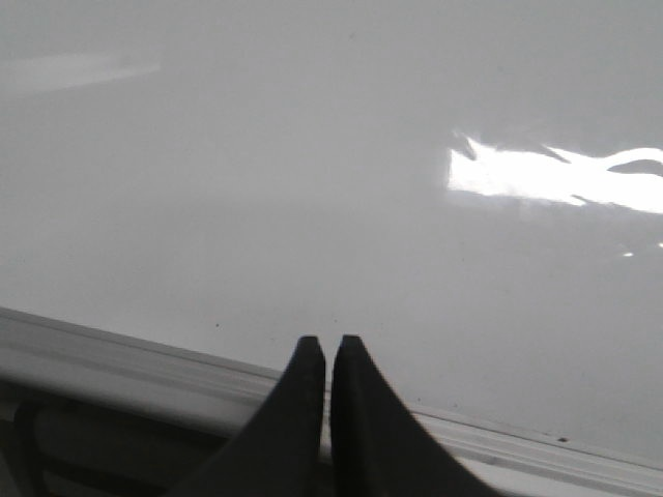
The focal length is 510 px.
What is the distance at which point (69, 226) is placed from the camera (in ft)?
0.571

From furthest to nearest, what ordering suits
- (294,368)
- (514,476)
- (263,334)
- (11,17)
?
(11,17), (263,334), (514,476), (294,368)

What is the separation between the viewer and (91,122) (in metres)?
0.182

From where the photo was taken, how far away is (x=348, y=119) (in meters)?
0.179

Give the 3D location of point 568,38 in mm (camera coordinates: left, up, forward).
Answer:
(-82, 66, 180)

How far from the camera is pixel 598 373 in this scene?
0.512ft

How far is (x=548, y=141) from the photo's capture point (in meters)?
0.178

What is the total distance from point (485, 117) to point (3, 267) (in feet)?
0.558

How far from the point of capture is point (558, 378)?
160 mm

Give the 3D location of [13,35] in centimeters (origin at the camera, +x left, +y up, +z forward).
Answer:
(11.8, 7.1, 19.1)

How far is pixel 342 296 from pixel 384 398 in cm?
8.0

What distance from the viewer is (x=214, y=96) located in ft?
0.599

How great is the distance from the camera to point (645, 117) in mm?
177

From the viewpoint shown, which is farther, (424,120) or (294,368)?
(424,120)

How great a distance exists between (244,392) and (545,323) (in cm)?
9.7

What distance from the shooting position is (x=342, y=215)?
6.75 inches

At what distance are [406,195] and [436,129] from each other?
1.02 inches

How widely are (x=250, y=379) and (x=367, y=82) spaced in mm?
108

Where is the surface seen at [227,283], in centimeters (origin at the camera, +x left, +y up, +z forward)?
(3.4, -1.8, 16.8)

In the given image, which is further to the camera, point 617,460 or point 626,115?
point 626,115

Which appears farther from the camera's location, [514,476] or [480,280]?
[480,280]

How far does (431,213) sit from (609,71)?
81 mm

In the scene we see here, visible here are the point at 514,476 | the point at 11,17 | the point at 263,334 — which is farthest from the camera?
the point at 11,17
